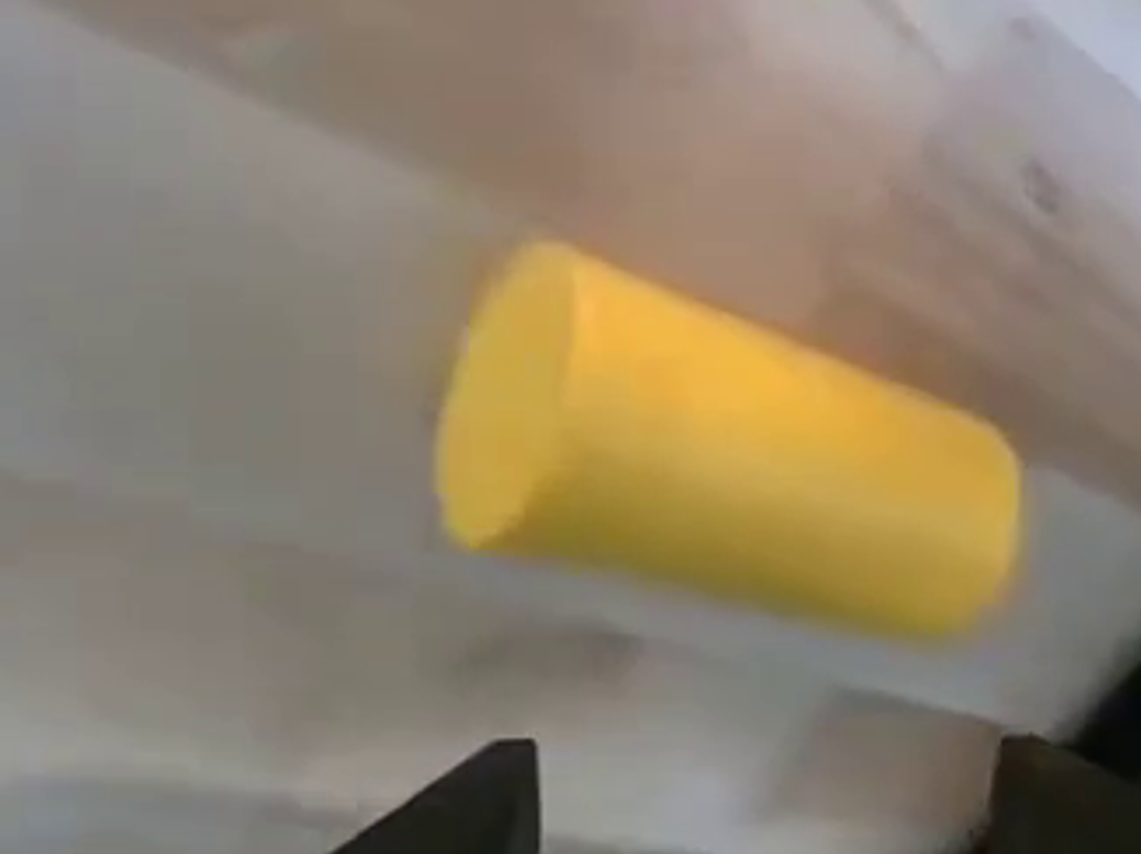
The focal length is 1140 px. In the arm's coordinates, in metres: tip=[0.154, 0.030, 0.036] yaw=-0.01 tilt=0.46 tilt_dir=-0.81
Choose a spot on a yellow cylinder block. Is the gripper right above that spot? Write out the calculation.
Yellow cylinder block: at (722, 488)
Going straight down, the gripper lands at: (610, 508)
Offset right in the picture ≈ 0.002 m
Offset up in the picture ≈ 0.021 m
Picture right, in the arm's axes = (cos(yaw), sin(yaw)) = (cos(-0.01), sin(-0.01)) = (1.000, -0.010)
Picture up, in the arm's axes = (-sin(yaw), cos(yaw)) = (0.010, 1.000)
Move = offset right * picture right + offset up * picture up = 0.002 * (1.000, -0.010) + 0.021 * (0.010, 1.000) = (0.002, 0.021) m
Target = tip + move = (0.154, 0.030) + (0.002, 0.021) = (0.156, 0.051) m
Distance to move = sqrt(0.002^2 + 0.021^2) = 0.021 m
Lined up (within 0.02 m)? 0.021 >= 0.02, so no
